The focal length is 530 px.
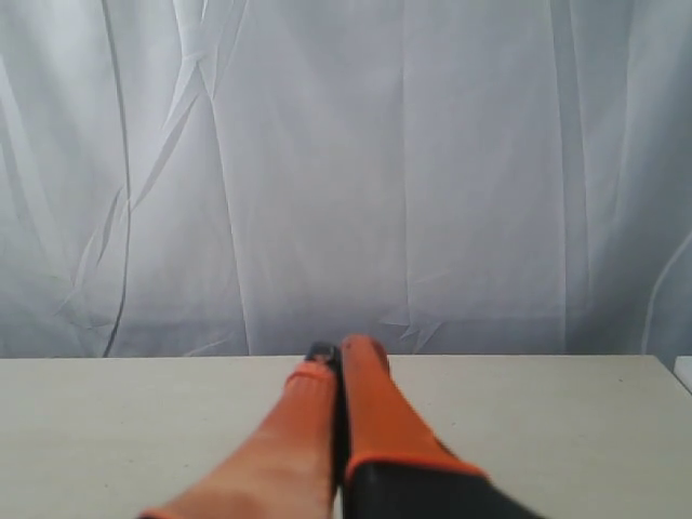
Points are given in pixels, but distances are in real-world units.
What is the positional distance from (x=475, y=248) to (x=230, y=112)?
384mm

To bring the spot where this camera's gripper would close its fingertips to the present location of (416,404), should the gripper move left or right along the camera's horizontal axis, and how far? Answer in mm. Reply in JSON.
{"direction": "right", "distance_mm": 88}

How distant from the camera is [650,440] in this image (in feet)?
1.87

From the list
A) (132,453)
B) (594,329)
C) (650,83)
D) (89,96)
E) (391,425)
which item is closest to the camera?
(391,425)

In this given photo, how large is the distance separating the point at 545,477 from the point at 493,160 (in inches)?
15.05

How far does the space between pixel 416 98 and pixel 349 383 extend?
2.080ft

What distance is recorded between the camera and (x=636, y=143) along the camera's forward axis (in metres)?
0.69

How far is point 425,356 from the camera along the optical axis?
746 millimetres

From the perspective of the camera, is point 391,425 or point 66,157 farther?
point 66,157

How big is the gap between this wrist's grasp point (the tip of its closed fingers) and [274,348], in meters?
0.74

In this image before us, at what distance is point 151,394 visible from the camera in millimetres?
686

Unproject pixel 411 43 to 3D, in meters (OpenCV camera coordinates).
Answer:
(0.083, -0.241, 0.667)

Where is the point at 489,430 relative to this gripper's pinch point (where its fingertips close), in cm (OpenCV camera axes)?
(16.2, 18.4, 47.7)

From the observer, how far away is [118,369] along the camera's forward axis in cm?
74.4

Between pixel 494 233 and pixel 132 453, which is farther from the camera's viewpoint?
pixel 494 233

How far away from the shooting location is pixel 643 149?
690 millimetres

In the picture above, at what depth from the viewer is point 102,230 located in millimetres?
792

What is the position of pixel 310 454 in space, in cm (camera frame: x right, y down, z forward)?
(-0.5, 3.0, 7.3)

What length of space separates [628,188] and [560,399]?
0.29m

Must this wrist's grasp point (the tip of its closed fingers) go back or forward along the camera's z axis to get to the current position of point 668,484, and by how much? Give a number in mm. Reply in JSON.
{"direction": "forward", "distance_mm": 394}

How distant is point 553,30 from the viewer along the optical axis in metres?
0.65

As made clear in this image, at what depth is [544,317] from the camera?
0.78m

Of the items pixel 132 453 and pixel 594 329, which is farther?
pixel 594 329

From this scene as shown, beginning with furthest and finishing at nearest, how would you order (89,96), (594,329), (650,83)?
(594,329) → (89,96) → (650,83)

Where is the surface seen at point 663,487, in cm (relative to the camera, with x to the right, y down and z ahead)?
(30.4, 23.8, 51.2)

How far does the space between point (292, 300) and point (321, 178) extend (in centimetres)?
19.5

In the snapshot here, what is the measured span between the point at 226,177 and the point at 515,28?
1.378ft
